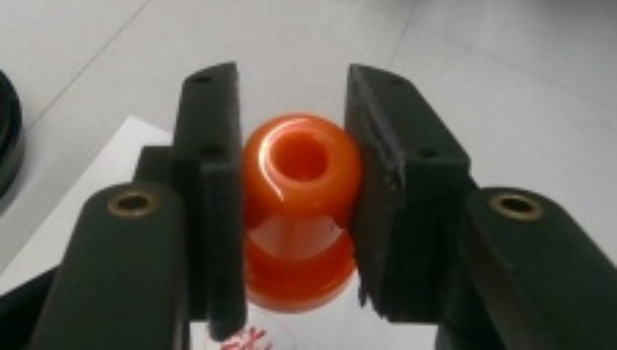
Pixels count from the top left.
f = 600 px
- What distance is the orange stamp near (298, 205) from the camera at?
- 9.4 cm.
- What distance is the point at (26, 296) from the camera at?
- 7.0 cm.
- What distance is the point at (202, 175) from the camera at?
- 7.6 cm.
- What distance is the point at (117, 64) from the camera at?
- 19.4 cm.
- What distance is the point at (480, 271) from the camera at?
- 7.3 cm.
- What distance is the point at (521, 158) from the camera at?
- 21.3 cm.
